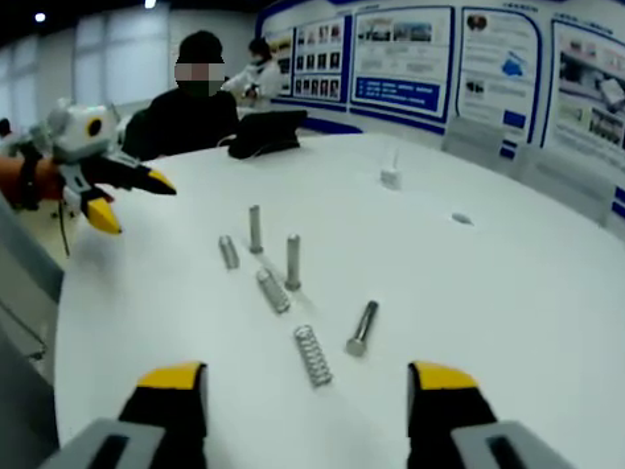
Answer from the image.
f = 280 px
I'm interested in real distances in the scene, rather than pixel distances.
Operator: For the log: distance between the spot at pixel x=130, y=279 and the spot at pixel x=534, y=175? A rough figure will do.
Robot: 111 cm
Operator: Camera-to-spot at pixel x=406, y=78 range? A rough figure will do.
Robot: 215 cm
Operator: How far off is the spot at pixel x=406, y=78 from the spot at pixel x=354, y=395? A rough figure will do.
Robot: 264 cm
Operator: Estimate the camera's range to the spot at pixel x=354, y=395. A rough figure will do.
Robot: 17 cm
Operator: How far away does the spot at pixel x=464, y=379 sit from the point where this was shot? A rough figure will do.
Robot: 8 cm
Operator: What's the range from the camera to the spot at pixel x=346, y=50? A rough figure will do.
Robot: 259 cm
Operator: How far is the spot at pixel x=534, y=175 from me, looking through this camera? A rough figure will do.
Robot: 72 cm
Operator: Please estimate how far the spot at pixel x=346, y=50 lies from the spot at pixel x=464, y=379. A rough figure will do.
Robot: 328 cm
